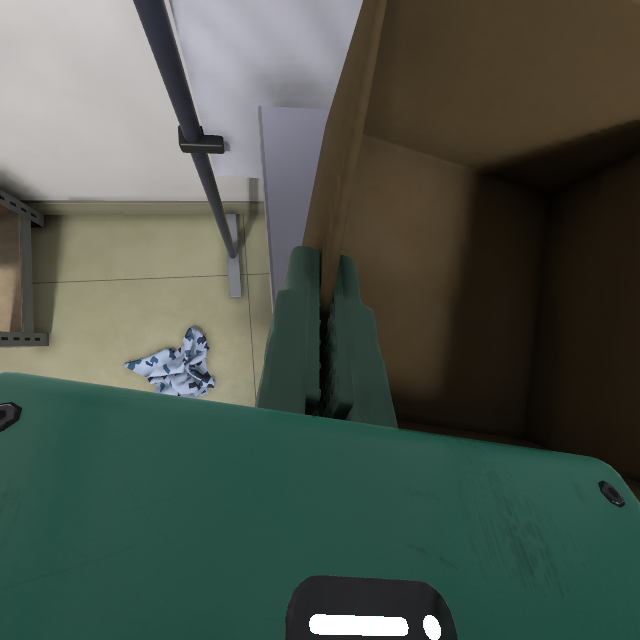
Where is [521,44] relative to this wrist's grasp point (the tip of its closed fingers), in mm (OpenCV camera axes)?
(104, -110, 15)

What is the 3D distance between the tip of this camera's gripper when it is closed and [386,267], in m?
0.109

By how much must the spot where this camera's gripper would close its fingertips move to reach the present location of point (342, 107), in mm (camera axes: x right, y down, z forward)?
(11, -69, 3)

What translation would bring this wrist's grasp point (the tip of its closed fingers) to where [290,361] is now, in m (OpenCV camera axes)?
(-0.006, 0.041, -0.069)

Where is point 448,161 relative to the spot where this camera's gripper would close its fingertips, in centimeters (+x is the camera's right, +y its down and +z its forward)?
(10.6, -9.9, 11.1)

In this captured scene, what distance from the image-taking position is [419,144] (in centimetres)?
24.1

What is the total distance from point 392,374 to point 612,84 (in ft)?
0.690

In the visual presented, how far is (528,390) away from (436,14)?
0.259 metres

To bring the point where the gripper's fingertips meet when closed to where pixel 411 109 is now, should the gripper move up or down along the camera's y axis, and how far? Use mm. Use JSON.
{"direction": "up", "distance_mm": 112}

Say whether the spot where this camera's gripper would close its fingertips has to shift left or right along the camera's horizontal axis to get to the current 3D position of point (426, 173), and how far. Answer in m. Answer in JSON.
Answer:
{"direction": "right", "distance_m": 0.087}

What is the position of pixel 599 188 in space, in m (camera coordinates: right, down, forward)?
(0.208, -0.098, 0.231)

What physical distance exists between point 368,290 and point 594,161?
189 mm

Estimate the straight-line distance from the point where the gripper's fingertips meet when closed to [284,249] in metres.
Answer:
0.193

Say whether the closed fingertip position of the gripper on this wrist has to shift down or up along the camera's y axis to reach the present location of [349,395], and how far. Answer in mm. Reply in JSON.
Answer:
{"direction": "down", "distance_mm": 49}

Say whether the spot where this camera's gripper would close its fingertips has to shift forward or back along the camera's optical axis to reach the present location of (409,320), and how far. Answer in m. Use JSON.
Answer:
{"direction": "forward", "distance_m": 0.096}

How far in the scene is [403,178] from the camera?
24.6 cm

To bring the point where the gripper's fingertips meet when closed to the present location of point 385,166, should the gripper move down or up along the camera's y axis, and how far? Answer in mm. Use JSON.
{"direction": "up", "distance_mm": 90}

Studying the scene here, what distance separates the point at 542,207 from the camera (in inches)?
10.64

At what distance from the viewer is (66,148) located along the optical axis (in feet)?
2.201

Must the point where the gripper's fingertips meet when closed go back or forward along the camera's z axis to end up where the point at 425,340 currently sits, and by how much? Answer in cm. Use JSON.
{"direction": "forward", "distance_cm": 9.8}
